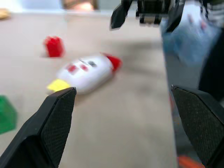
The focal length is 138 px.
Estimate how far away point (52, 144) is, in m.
0.063
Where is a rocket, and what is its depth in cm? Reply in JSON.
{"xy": [85, 71], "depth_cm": 21.2}
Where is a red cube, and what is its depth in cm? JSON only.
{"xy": [54, 46], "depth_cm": 30.7}
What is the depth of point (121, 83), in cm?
24.3
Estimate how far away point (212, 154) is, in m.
0.062
